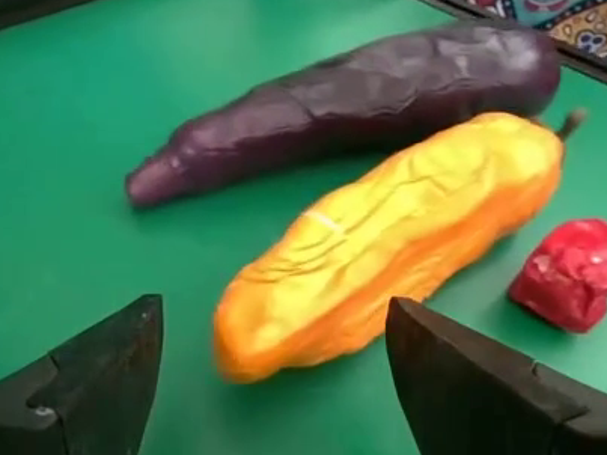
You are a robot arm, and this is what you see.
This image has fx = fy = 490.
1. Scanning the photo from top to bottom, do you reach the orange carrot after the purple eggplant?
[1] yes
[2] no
[1]
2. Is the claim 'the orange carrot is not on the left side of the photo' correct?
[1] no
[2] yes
[2]
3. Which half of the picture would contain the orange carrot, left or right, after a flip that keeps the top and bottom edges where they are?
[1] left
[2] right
[1]
